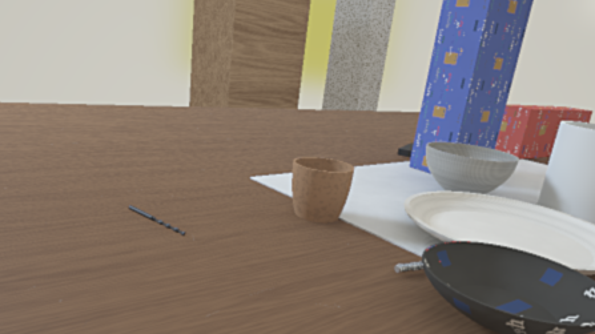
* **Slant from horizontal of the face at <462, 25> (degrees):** 90
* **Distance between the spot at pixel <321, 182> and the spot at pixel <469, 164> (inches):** 6.8
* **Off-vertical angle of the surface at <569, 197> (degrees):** 0
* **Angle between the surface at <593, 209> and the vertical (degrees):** 0
